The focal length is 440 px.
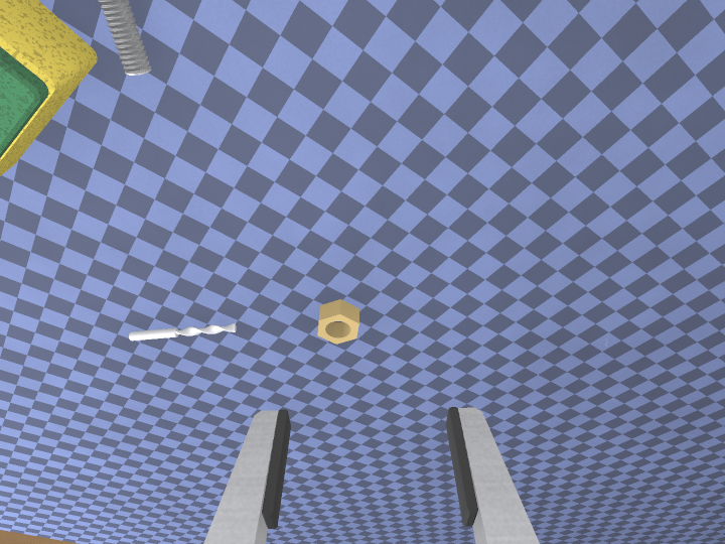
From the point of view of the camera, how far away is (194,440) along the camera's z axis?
0.30 meters

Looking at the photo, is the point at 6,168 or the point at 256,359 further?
the point at 256,359

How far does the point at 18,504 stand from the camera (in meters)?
0.38

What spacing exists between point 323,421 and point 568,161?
0.700 ft

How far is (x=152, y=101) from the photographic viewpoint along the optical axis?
0.485 feet

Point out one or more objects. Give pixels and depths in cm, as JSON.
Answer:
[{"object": "nut", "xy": [338, 328], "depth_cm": 22.0}]

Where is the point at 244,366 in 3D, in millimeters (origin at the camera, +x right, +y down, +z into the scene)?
(-67, 53, 247)

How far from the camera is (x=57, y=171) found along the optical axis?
165 millimetres

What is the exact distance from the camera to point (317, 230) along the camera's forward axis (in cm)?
18.4

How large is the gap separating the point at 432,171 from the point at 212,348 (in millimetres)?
150

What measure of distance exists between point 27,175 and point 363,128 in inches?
5.07

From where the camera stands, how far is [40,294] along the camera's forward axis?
0.21m

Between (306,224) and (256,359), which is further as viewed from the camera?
(256,359)

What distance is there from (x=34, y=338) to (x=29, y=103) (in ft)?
0.54

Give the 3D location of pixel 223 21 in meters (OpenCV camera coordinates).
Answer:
(-0.042, -0.076, 0.132)

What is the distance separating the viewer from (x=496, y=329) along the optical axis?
0.23 meters

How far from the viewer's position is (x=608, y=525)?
421 mm

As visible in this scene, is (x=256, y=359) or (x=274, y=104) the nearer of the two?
(x=274, y=104)
